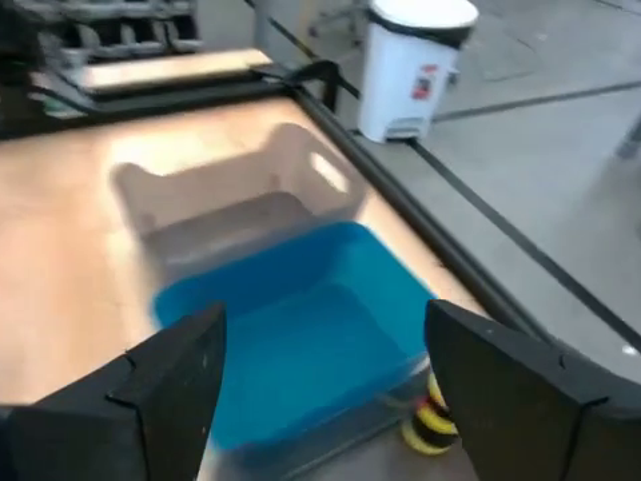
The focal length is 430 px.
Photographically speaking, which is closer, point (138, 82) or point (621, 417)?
point (621, 417)

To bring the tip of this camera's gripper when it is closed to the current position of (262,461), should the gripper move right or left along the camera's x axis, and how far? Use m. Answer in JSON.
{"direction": "left", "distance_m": 0.035}

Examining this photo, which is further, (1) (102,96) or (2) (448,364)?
(1) (102,96)

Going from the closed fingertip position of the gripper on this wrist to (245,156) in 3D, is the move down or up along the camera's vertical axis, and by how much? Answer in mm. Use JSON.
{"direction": "up", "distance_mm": 105}

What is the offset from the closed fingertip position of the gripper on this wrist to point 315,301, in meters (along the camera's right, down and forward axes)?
(-0.006, 0.035, 0.277)

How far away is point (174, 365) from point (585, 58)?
4.15 meters

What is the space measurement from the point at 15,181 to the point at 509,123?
2592 mm

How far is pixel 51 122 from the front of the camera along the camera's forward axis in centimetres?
51.1

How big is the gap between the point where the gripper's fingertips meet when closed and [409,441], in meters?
0.24

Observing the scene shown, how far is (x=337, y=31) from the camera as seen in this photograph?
323.6 cm

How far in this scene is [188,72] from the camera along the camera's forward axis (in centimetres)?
64.8

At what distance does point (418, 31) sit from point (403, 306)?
1709mm

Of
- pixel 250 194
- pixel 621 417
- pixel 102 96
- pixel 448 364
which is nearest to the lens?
pixel 621 417

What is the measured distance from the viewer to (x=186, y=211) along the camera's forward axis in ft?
1.41

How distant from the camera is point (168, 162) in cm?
50.5

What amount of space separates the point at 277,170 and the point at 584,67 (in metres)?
3.62

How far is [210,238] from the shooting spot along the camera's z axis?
0.42 m

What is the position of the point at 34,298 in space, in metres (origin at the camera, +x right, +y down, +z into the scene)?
(-0.246, 0.050, 0.348)

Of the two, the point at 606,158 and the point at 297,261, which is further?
the point at 606,158

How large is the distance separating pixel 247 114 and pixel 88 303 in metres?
0.36

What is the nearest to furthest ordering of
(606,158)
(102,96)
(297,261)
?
1. (297,261)
2. (102,96)
3. (606,158)

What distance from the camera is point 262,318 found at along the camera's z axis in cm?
36.7

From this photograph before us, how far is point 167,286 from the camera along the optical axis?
29.8 centimetres

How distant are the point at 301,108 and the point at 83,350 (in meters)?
0.45

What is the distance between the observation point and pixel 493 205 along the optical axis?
197.0cm

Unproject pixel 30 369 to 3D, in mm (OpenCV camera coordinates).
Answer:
(-219, 97, 305)

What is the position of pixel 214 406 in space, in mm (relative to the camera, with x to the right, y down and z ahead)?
(-23, 36, 92)
